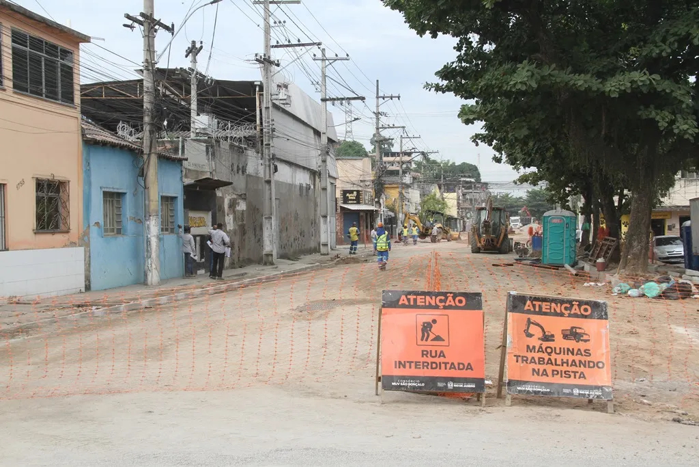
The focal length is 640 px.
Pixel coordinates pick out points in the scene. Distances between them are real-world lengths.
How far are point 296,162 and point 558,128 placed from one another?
1842cm

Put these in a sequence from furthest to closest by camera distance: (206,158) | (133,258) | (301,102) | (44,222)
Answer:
(301,102), (206,158), (133,258), (44,222)

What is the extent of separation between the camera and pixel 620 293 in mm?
16297

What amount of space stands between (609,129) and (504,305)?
785 cm

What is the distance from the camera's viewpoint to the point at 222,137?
1115 inches

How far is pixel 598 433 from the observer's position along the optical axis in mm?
5934

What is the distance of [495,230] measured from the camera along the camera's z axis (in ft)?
119

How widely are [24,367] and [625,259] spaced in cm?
1659

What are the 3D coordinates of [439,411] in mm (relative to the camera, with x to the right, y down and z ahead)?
(940, 1859, 6742)

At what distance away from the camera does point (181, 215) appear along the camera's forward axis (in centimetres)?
2231

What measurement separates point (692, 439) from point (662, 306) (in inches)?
368

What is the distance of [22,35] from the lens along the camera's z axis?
52.1ft

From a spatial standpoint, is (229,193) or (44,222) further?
(229,193)

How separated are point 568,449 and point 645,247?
14961 mm

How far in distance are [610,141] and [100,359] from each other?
15.8m

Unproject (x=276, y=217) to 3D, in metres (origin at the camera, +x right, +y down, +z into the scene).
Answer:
(-3.22, -0.72, 28.23)

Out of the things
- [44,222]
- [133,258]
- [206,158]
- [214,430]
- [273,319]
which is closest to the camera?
[214,430]

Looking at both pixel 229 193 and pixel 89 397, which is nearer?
pixel 89 397

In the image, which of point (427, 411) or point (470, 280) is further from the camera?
point (470, 280)

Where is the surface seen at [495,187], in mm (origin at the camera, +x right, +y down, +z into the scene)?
(15753, -4944, 69562)

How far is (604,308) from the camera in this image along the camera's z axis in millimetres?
6930

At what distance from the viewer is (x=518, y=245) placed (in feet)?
119

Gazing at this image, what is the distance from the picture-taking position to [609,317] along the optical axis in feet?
41.3
